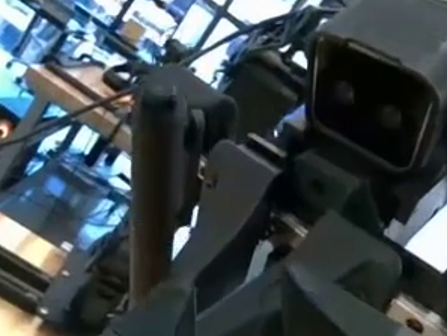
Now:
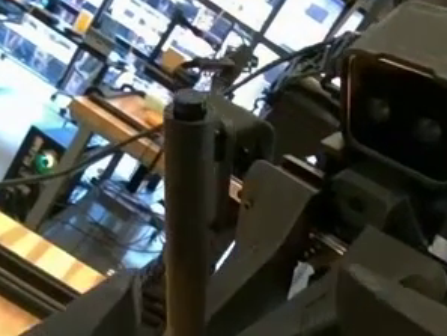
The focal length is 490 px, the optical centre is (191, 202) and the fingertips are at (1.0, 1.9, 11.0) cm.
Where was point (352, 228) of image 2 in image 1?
[313, 209]
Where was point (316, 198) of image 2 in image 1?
[278, 178]
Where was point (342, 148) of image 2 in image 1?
[305, 129]
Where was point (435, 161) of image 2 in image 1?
[395, 148]
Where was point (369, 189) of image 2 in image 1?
[330, 172]
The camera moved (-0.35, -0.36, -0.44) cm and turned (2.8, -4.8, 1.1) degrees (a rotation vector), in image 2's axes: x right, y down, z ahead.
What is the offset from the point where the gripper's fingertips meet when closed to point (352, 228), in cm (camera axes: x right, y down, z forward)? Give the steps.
Same point in image 1: (313, 209)
Lens distortion: small
Without the rotation = (313, 209) rotated by (-2.8, 4.8, -1.1) degrees = (358, 231)
Shift in x = 358 − 352 = 6 px, too small to triangulate
Depth ≈ 18.1 cm
Right of the camera = (x − centre x) × depth ÷ focal length = (352 − 191) × 18.1 ÷ 490 = 5.9 cm
Down from the camera = (y − centre y) × depth ÷ focal length = (228 − 202) × 18.1 ÷ 490 = 1.0 cm
Offset = (right, down, depth) − fingertips = (5.9, 1.0, 18.1) − (1.0, 1.9, 11.0) = (4.9, -0.9, 7.1) cm
Is that point where the fingertips would close? no
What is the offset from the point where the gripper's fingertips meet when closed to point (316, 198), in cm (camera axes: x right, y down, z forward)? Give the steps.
Same point in image 1: (278, 178)
Lens distortion: small
Without the rotation = (278, 178) rotated by (-2.8, 4.8, -1.1) degrees = (321, 200)
Shift in x = 321 − 316 = 5 px, too small to triangulate
Depth ≈ 17.8 cm
Right of the camera = (x − centre x) × depth ÷ focal length = (316 − 191) × 17.8 ÷ 490 = 4.5 cm
Down from the camera = (y − centre y) × depth ÷ focal length = (198 − 202) × 17.8 ÷ 490 = -0.1 cm
Offset = (right, down, depth) − fingertips = (4.5, -0.1, 17.8) − (1.0, 1.9, 11.0) = (3.5, -2.0, 6.8) cm
Is that point where the fingertips would close? no
